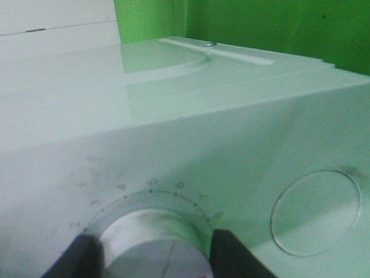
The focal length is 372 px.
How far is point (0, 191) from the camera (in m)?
0.11
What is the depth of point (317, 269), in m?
0.14
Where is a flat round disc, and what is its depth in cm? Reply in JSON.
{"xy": [315, 212], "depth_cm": 13.3}
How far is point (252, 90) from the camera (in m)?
0.13
